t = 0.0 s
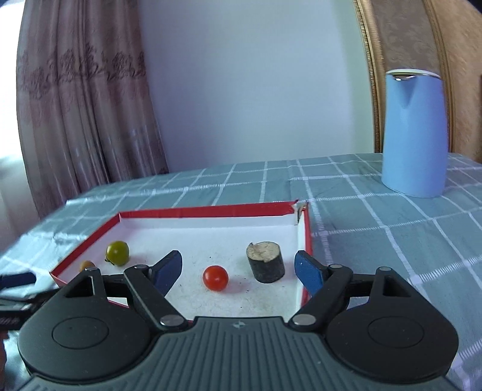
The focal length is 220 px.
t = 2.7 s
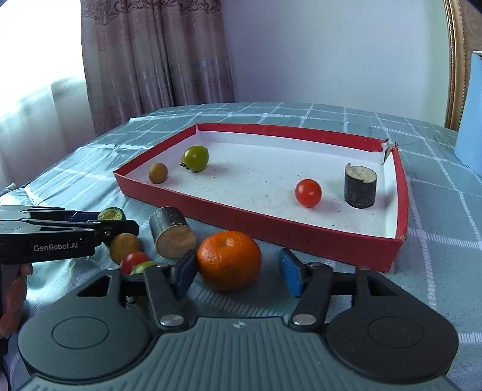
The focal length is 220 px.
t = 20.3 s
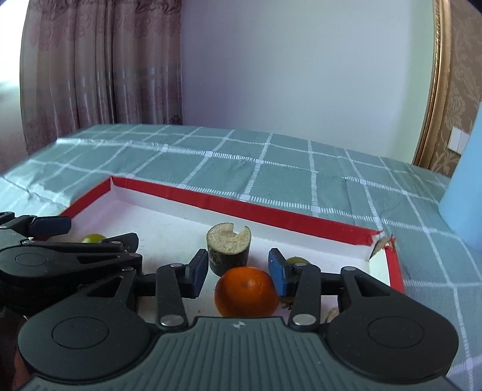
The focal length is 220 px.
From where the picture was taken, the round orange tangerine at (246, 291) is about 14.0cm away.
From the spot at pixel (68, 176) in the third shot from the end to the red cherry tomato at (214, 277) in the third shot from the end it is 102.1cm.
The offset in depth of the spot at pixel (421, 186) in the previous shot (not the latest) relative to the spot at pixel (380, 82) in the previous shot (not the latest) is -55.7cm.
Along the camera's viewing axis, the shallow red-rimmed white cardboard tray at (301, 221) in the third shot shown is 20.7cm out.
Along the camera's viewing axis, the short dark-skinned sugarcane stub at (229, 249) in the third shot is 16.6cm out.
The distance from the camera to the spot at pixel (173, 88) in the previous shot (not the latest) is 105.2cm.
